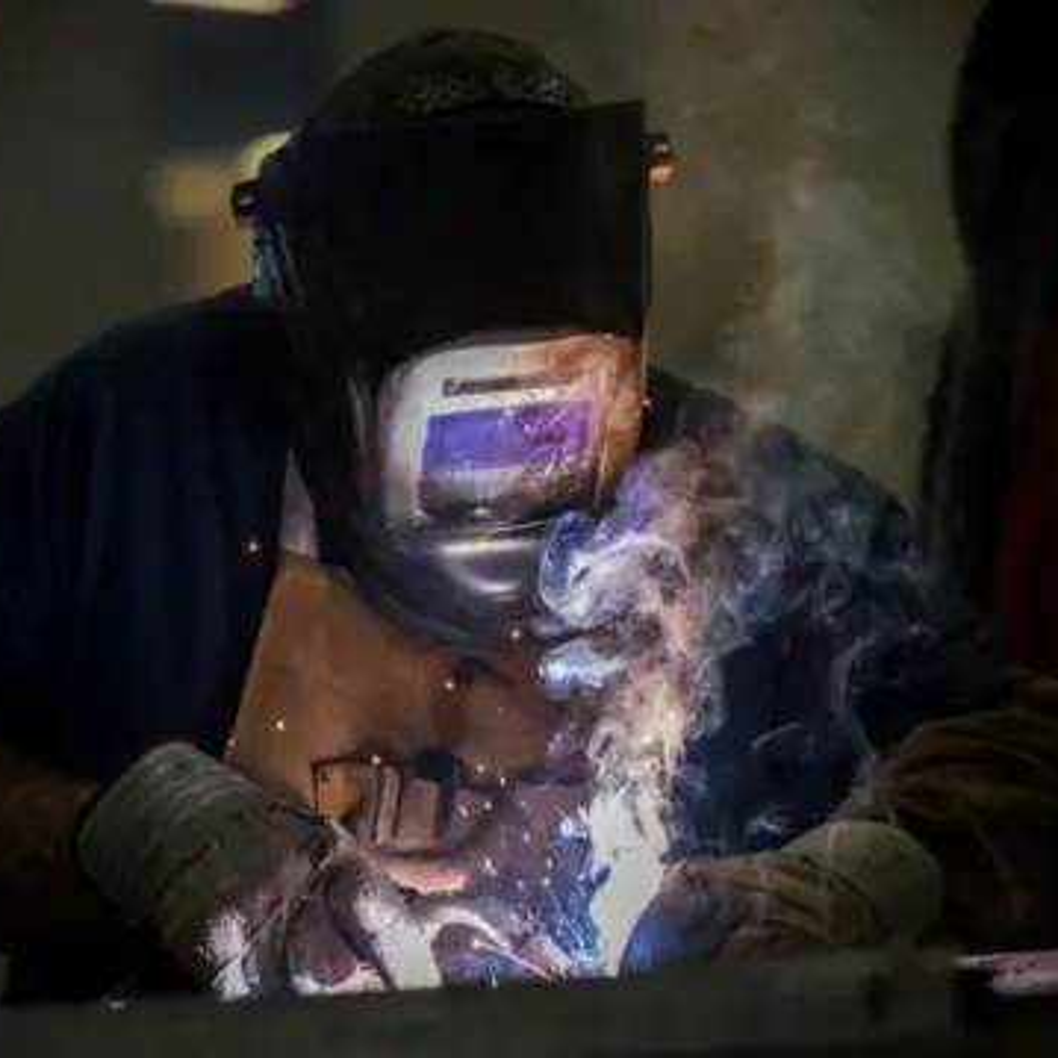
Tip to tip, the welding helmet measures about 1.1 feet.
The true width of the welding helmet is 0.7 feet.
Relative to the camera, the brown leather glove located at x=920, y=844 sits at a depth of 6.4 feet.
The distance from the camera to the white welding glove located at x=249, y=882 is 6.1 feet.
